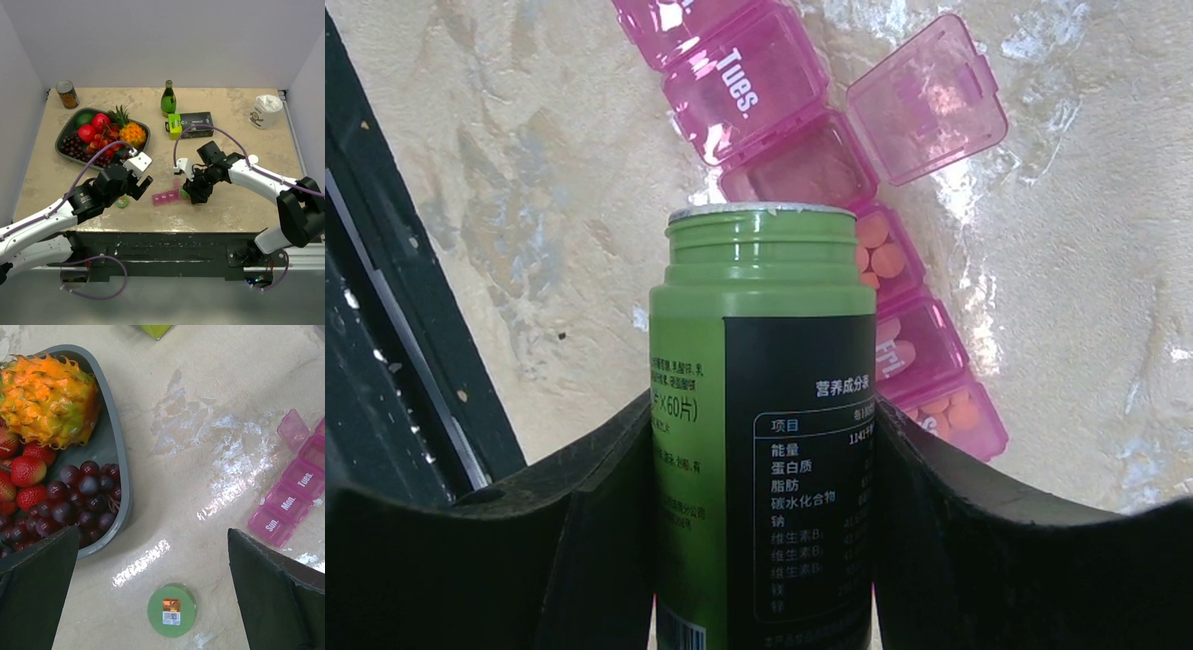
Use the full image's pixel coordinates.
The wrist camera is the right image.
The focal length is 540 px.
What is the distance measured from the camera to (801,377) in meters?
0.10

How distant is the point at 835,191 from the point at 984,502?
0.332 ft

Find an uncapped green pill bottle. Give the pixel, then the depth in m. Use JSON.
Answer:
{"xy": [760, 447], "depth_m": 0.095}

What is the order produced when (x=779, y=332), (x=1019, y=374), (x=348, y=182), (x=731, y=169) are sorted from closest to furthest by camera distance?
1. (x=779, y=332)
2. (x=731, y=169)
3. (x=1019, y=374)
4. (x=348, y=182)

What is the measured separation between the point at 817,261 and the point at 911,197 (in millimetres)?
76

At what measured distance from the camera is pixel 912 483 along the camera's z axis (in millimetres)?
90

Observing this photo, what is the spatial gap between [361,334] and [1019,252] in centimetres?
24.3

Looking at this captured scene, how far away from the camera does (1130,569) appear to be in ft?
0.14

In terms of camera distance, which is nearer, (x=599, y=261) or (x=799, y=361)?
(x=799, y=361)

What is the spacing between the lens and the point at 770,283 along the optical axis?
3.75 inches

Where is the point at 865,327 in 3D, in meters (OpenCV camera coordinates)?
(0.019, -0.001, 0.105)

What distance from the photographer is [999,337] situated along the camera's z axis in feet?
0.56

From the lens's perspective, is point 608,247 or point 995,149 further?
point 608,247

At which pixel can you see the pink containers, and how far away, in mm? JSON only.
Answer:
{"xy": [773, 96], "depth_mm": 139}

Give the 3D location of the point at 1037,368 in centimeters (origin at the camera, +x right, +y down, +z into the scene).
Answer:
(8.7, 1.2, 17.2)

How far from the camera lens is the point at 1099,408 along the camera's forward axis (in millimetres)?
173

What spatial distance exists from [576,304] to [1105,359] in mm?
179

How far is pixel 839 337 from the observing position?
0.10 m

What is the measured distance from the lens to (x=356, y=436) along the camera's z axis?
22.6 centimetres
